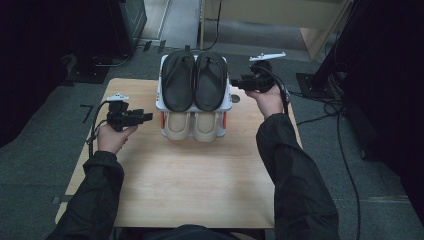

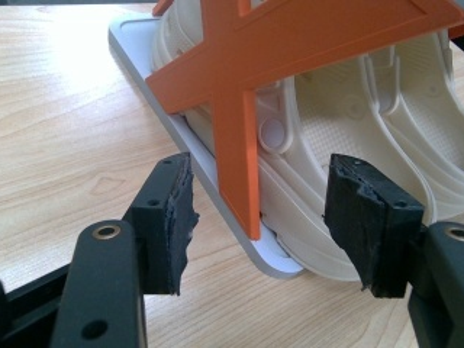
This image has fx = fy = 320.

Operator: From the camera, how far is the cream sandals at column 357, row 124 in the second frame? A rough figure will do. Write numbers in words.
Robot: two hundred thirteen millimetres
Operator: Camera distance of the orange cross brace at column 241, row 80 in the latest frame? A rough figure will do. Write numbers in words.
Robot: one hundred fifty-one millimetres
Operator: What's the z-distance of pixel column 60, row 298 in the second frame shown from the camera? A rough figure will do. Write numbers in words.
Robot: sixty-six millimetres
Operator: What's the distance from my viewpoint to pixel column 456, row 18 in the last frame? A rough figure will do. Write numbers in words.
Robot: seventy-nine millimetres
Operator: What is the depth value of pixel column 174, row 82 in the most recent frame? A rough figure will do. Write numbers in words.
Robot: two hundred two millimetres
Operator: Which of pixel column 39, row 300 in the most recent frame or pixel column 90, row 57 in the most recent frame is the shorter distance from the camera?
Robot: pixel column 39, row 300 in the most recent frame
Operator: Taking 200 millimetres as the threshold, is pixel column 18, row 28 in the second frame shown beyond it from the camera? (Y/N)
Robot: Y
